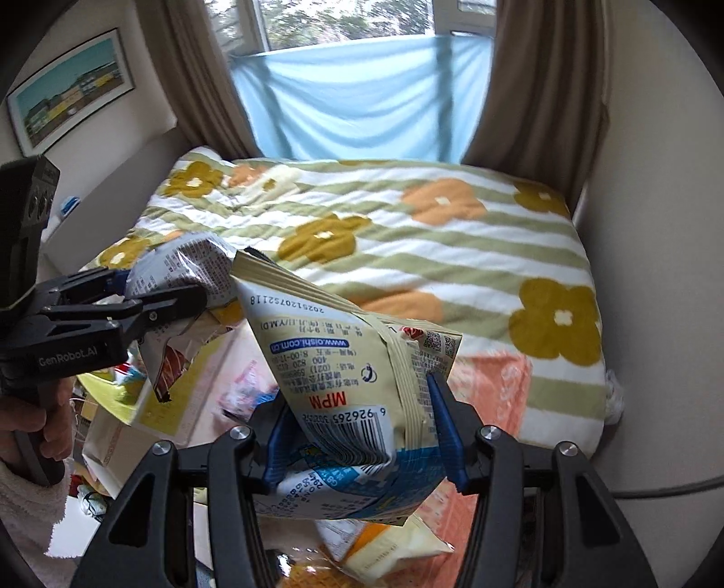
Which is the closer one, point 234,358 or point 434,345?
point 434,345

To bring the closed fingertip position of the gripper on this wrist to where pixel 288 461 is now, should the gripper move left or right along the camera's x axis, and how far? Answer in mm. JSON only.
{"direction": "left", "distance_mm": 26}

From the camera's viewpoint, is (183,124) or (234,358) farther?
(183,124)

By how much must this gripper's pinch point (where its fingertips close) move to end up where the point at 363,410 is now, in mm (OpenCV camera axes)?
(-1, -5, -45)

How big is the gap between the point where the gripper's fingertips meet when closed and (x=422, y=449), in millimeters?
46

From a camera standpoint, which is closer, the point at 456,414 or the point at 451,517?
the point at 456,414

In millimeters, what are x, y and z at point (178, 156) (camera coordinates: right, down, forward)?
(-1018, -848, 1122)

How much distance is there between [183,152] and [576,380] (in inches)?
75.26

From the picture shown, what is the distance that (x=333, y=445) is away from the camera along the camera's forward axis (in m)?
0.085

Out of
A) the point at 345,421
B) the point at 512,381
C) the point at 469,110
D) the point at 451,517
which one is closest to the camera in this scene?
the point at 345,421

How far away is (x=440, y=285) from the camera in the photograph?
647 millimetres

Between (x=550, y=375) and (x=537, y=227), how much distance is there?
1.624 ft

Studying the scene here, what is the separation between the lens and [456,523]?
0.229m

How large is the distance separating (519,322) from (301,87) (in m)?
1.378

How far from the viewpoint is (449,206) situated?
82.3 centimetres

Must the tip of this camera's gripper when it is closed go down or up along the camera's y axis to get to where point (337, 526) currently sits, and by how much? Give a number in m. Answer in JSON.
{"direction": "down", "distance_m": 0.175}

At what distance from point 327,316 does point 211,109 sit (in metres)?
1.568

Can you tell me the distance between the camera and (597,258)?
0.707 meters

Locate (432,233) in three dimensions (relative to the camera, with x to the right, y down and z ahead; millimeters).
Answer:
(203, -215, 756)

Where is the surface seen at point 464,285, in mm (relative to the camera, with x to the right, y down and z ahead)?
(248, -56, 635)

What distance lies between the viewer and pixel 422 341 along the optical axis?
11.7 cm

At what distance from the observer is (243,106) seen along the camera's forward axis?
1.078 m

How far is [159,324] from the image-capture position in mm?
115

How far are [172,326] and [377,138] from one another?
1374 millimetres

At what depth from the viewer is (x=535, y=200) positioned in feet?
2.619

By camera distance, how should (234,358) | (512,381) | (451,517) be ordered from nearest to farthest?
(451,517)
(512,381)
(234,358)

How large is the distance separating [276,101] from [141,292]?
1.483 metres
